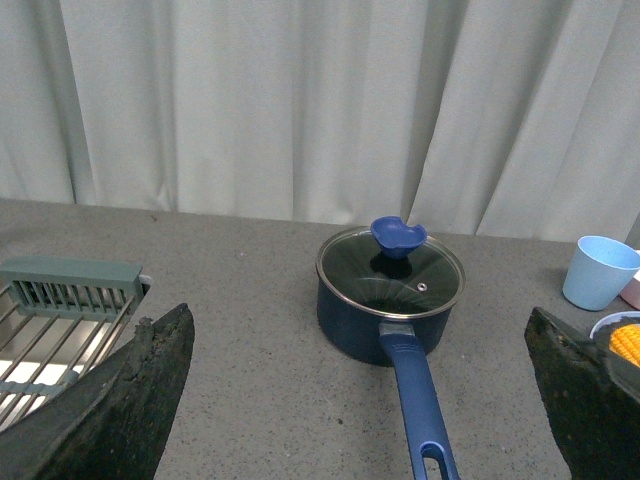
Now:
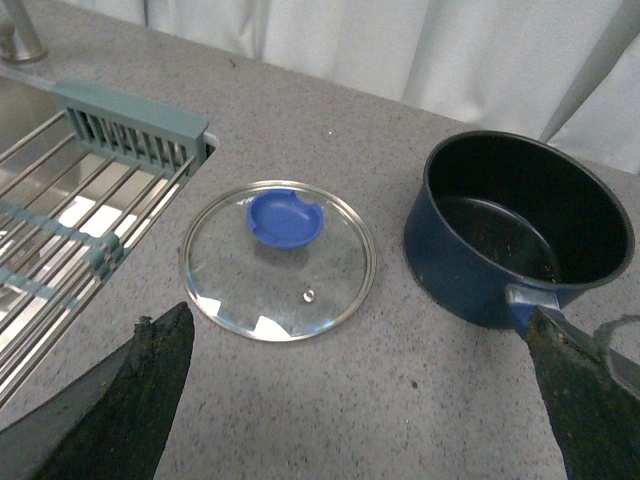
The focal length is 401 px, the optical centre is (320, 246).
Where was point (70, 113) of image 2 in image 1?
[16, 285]
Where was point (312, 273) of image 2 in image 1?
[246, 361]
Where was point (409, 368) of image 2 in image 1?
[334, 411]
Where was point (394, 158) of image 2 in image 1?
[295, 262]
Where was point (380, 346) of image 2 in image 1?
[309, 401]
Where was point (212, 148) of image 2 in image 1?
[147, 286]
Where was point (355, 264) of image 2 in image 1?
[278, 346]
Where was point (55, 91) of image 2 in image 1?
[1, 269]
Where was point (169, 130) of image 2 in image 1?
[108, 279]
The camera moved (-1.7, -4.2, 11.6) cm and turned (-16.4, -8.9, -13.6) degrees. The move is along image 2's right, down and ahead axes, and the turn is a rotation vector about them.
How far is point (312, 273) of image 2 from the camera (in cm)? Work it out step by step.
Same point in image 1: (246, 361)
Lens distortion: small
Without the rotation = (246, 361) rotated by (16.4, 8.9, 13.6) degrees = (300, 231)
Disparity in y = 231 - 273 = -42 px
Pixels from centre = 231 - 246 = -15 px
Depth = (focal length * move down - pixels from centre * move ahead) / disparity = (401 * (-4.2) - (-15) * 11.6) / (-42) = (-1684.2 - (-174)) / (-42) = -1510.2 / (-42) = 36.0 cm
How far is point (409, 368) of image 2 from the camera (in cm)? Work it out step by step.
Same point in image 1: (334, 411)
Lens distortion: small
Without the rotation = (334, 411) rotated by (16.4, 8.9, 13.6) degrees = (370, 296)
Disparity in y = 296 - 368 = -72 px
Pixels from centre = 296 - 246 = 50 px
Depth = (focal length * move down - pixels from centre * move ahead) / disparity = (401 * (-4.2) - 50 * 11.6) / (-72) = (-1684.2 - 580) / (-72) = -2264.2 / (-72) = 31.4 cm
